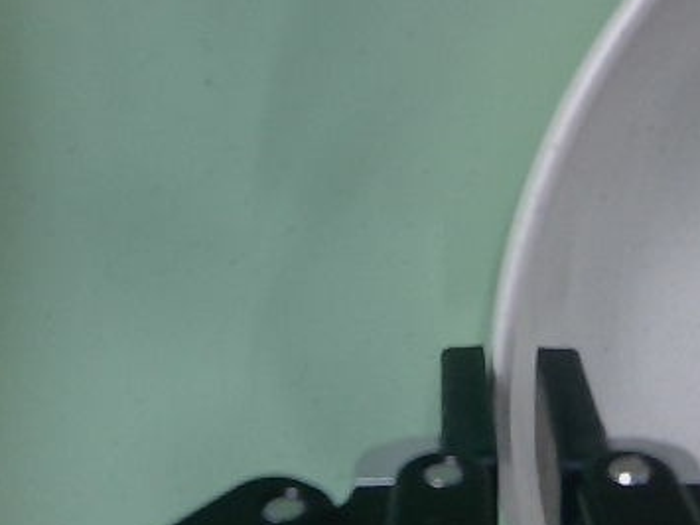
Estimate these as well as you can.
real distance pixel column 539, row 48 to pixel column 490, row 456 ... 7.5 cm
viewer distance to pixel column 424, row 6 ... 15.1 cm
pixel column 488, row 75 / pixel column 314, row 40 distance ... 3.2 cm
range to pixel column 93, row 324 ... 15.6 cm
